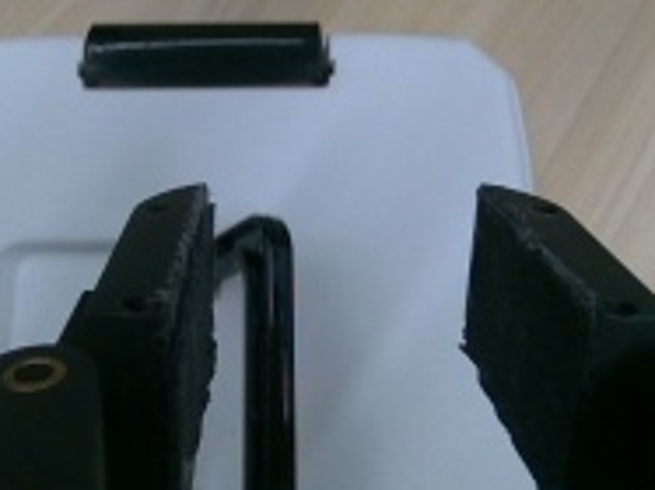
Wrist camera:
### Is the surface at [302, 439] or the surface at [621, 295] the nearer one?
the surface at [621, 295]

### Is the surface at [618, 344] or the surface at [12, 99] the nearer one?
the surface at [618, 344]

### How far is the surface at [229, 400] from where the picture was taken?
~19.0 cm

